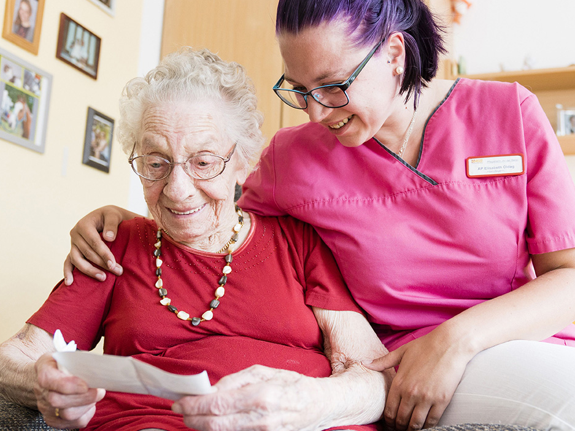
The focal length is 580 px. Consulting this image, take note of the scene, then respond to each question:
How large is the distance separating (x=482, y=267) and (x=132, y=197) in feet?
7.23

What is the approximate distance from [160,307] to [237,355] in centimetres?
20

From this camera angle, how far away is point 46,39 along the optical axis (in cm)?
241

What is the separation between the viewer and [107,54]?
9.19ft

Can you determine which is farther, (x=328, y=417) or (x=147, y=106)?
(x=147, y=106)

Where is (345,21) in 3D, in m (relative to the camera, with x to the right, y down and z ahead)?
(0.11, -0.38, 1.13)

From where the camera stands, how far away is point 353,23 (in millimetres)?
1139

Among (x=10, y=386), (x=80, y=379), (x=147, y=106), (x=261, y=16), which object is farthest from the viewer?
(x=261, y=16)

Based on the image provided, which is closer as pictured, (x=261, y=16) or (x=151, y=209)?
(x=151, y=209)

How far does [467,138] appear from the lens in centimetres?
128

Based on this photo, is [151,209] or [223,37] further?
[223,37]

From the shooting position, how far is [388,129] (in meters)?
1.31

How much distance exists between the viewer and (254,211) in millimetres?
1391

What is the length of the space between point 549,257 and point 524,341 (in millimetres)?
229

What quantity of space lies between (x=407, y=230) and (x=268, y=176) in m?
0.37

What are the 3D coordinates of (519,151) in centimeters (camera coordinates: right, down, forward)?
(50, -14, 122)

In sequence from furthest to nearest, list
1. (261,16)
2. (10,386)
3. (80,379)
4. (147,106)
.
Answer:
(261,16), (147,106), (10,386), (80,379)

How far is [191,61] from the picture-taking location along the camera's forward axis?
1.32 meters

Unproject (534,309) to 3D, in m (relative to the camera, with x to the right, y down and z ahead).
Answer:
(0.47, 0.18, 1.07)

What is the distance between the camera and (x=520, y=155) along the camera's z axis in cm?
121

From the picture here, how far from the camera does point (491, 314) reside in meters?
1.06

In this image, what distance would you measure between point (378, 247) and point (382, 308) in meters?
0.13

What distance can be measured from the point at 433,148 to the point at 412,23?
27 centimetres
